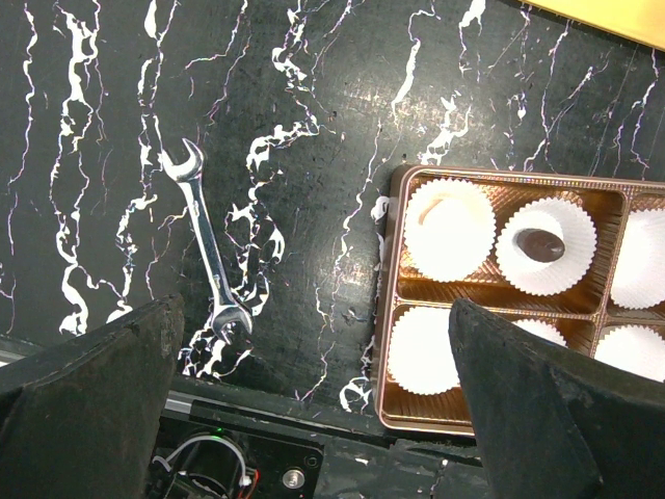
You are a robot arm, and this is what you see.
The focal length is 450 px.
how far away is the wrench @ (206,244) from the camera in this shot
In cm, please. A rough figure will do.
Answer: Approx. 37 cm.
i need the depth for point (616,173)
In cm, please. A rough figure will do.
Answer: Approx. 36 cm.
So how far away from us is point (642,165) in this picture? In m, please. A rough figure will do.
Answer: Approx. 0.36 m.
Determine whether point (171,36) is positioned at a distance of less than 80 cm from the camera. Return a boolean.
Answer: True
